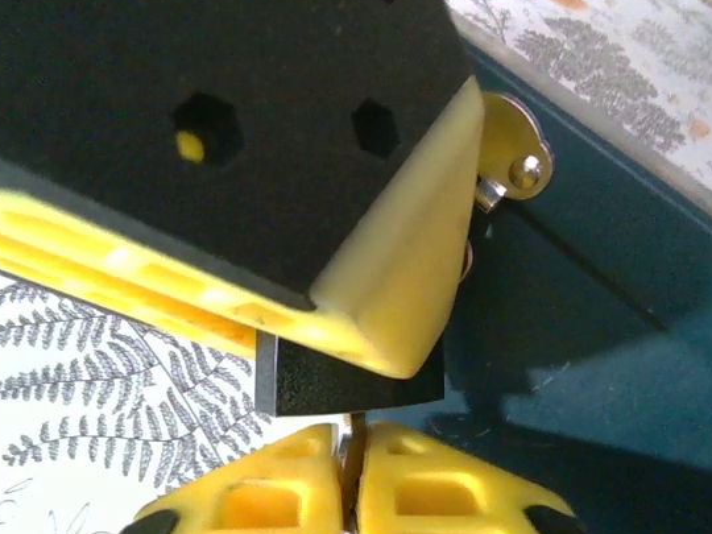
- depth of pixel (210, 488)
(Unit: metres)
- Roughly 0.069 m
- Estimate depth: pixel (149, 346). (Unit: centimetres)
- Roughly 17.1 cm
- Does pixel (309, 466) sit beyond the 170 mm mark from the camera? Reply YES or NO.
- NO
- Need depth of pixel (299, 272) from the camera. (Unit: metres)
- Roughly 0.043 m
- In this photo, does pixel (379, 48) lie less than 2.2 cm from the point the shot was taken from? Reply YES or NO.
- NO
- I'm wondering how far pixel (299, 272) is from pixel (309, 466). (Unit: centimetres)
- Roughly 4.2 cm
